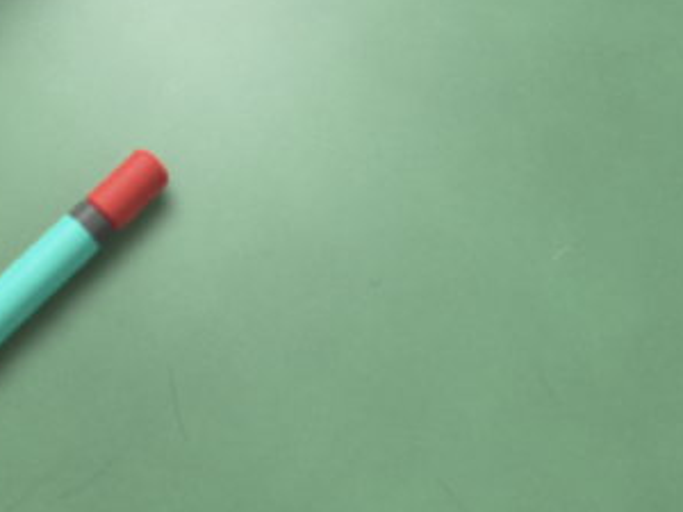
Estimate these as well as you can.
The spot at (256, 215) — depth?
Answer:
About 16.9 cm.
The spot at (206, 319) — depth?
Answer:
About 16.1 cm.
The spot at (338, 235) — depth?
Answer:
About 16.8 cm.
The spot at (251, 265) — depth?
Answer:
About 16.5 cm.
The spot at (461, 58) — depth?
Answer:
About 18.3 cm.
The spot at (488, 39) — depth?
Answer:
About 18.5 cm.
